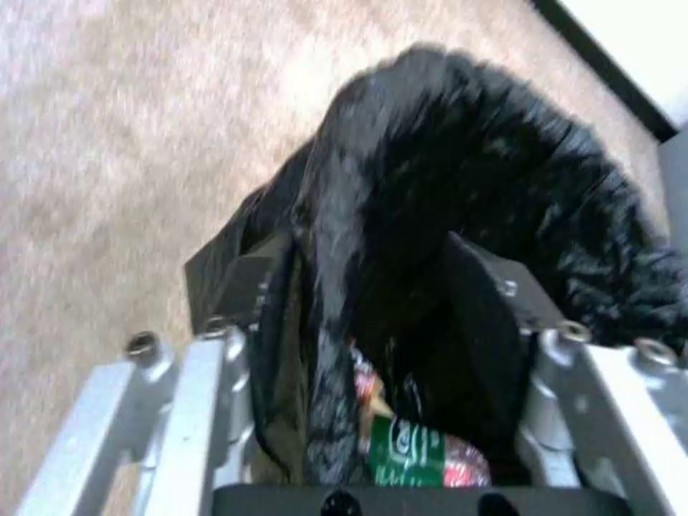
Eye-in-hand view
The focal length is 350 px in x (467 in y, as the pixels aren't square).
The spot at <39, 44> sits 35 cm from the camera.
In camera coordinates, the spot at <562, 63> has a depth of 93 cm.
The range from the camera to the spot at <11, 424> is 26 cm.
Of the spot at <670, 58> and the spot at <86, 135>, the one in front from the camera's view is the spot at <86, 135>.
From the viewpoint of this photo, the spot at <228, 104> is 43 cm away.
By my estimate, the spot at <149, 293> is 33 cm from the camera.
